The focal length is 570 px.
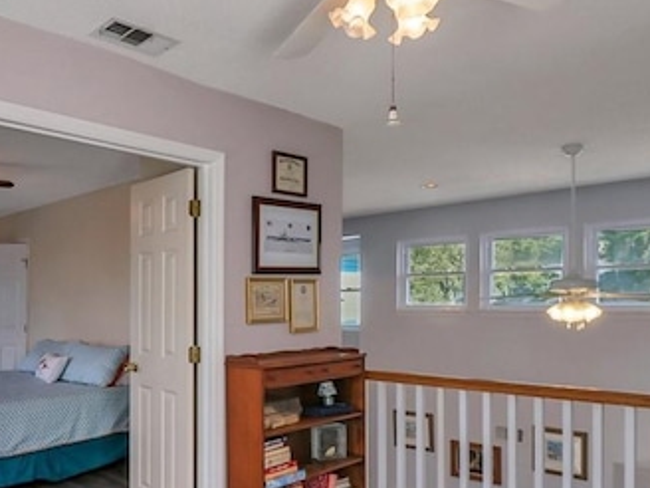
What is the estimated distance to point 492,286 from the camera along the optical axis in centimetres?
670

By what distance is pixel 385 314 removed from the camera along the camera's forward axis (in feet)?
24.5

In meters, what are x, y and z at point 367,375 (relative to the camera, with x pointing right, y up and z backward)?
(0.23, -0.78, -3.33)

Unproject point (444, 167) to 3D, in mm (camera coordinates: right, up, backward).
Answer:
(948, 602, -5038)

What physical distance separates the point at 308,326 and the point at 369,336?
14.3 ft

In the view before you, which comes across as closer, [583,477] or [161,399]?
[161,399]

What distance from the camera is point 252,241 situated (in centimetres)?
307

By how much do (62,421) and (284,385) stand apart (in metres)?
2.05

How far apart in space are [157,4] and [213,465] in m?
2.10

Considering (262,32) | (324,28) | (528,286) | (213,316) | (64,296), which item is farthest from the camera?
(528,286)

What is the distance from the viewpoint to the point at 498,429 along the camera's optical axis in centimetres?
633

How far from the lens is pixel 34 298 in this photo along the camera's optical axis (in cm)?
574

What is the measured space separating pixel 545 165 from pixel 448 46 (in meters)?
2.69

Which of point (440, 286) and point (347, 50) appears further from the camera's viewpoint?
point (440, 286)

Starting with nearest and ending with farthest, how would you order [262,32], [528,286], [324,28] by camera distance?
[324,28]
[262,32]
[528,286]

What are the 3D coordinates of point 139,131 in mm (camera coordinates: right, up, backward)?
(-855, 507, -2559)

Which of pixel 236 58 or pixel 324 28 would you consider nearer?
pixel 324 28

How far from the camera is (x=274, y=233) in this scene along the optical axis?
10.5 ft

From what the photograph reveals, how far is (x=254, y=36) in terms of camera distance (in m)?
2.43

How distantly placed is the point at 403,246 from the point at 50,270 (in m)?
4.25

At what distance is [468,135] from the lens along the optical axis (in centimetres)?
411

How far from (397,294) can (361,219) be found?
45.6 inches

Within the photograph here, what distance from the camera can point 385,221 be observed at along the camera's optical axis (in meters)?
7.62
